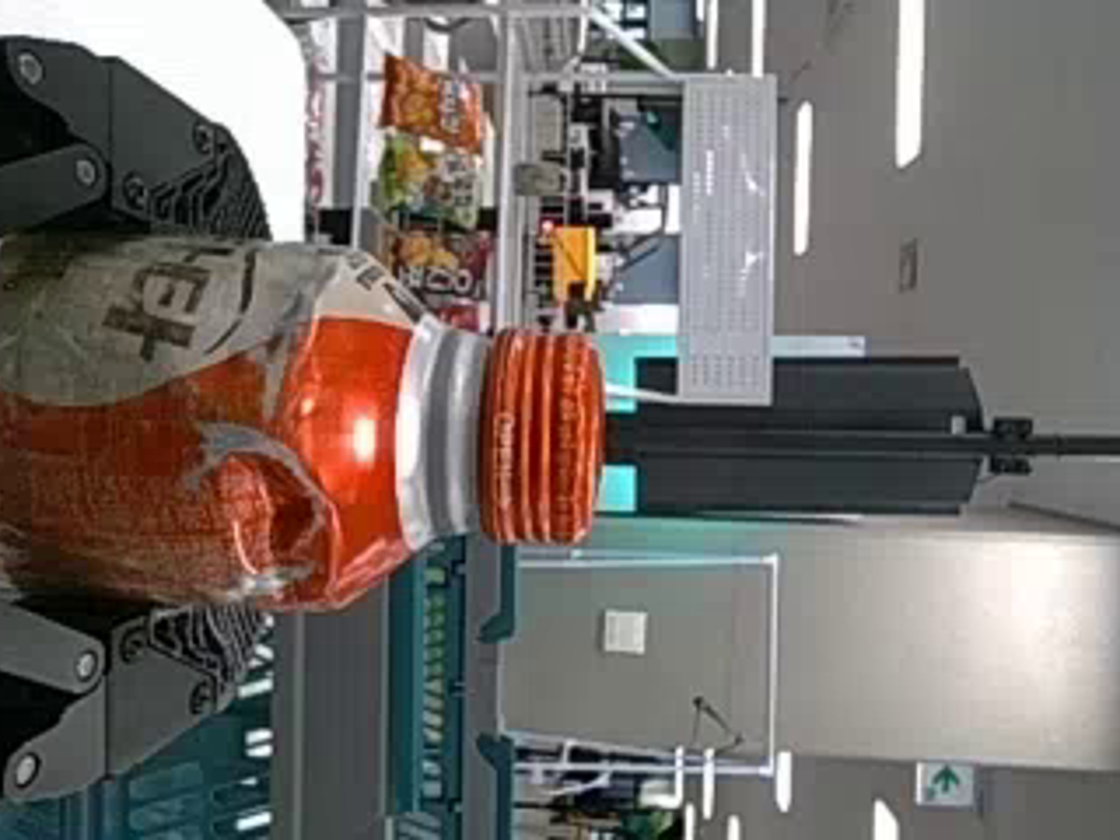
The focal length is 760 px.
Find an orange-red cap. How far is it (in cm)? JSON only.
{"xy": [540, 435], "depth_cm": 12.7}
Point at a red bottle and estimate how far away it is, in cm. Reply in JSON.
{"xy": [316, 411], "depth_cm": 11.2}
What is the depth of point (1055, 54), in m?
2.96
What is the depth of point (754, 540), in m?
2.29
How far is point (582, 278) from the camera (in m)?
8.05
